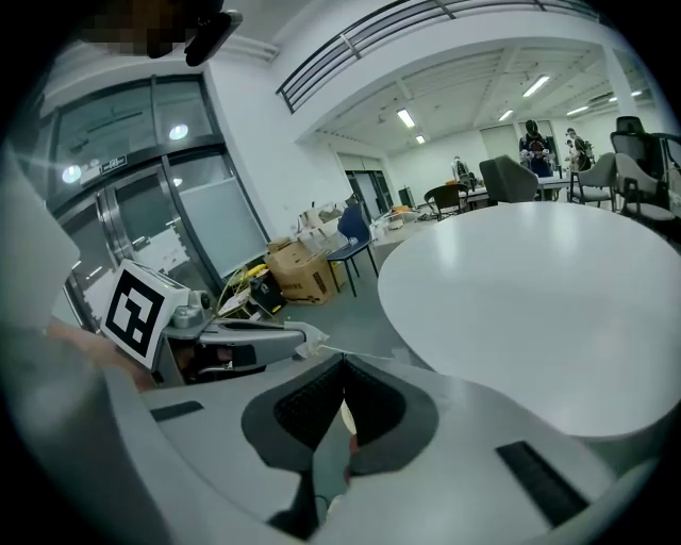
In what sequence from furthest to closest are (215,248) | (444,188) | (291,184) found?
(291,184), (215,248), (444,188)

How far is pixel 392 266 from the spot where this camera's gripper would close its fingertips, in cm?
20.7

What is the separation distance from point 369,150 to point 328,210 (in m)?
4.521

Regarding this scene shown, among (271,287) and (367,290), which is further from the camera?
(271,287)

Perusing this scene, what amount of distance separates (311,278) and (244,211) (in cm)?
164.7

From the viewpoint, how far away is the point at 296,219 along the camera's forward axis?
8.357 ft

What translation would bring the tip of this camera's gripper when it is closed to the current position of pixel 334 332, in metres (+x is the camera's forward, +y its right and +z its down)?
(1.174, -0.065, 0.450)

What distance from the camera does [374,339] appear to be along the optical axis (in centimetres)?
105.5

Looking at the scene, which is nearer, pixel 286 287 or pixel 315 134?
pixel 286 287

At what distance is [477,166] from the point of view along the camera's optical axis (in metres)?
4.479

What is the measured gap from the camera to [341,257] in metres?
1.578

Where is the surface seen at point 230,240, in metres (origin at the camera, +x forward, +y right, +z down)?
(2.048, -1.647, -0.462)

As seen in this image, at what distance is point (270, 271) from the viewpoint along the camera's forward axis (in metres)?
2.063

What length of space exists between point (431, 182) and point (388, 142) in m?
2.408

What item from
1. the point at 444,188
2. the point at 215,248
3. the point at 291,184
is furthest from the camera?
the point at 291,184

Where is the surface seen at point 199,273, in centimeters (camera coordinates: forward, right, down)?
(167.0, -185.3, 1.7)

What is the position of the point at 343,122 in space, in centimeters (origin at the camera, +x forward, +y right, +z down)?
(287.7, -0.6, -336.7)

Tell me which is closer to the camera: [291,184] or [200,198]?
[200,198]

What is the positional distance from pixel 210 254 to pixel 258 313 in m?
1.064

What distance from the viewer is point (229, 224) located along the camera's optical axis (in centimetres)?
203.4

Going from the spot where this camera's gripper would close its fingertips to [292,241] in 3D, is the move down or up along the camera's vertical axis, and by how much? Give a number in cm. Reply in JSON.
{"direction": "up", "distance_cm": 48.1}

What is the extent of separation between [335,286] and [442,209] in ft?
5.285

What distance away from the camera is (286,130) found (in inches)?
93.39

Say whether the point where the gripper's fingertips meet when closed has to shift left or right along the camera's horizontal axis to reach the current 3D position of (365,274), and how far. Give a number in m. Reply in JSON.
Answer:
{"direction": "right", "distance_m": 0.293}

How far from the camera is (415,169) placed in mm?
5733

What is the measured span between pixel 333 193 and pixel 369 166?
318.1 cm

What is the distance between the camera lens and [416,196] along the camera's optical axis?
20.857ft
